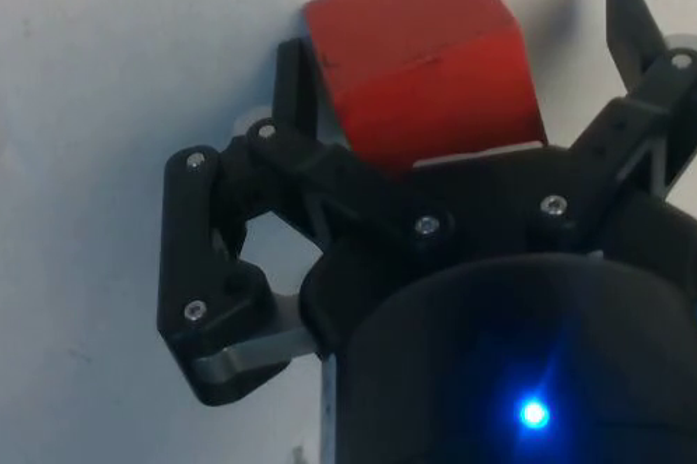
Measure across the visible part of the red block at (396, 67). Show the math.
True size: about 4.8 cm
Edges: (324, 85), (523, 36)
Size in pixels = sqrt((523 - 324)^2 + (85 - 36)^2) = 205 px
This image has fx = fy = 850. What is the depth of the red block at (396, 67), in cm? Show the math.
Distance = focal length * true size / size in pixels = 850 * 4.8 / 205 = 19.9 cm
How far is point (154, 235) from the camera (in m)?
0.282
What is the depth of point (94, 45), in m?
0.238
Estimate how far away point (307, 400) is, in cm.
34.5
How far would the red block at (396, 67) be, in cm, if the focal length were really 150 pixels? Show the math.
Distance = focal length * true size / size in pixels = 150 * 4.8 / 205 = 3.5 cm
